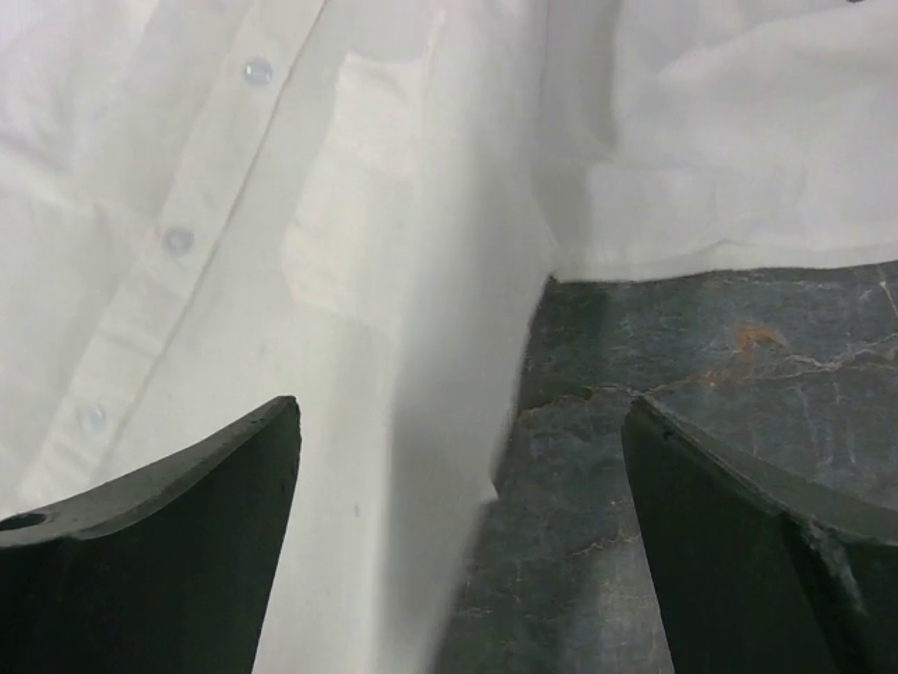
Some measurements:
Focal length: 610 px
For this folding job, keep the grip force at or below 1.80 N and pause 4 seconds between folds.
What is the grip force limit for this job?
1.80 N
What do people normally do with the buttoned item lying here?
Wear it as clothing
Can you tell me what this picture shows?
A white button-up shirt lies on a dark, veined stone-like surface, with two dark gripper fingers in the foreground.
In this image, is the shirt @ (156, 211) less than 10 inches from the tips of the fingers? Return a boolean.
True
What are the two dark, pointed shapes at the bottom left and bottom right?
Gripper fingers
